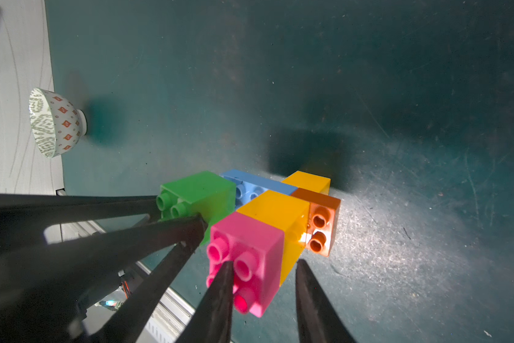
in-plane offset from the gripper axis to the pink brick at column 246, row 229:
7 millimetres left, 14 millimetres up
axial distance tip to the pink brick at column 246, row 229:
11 millimetres
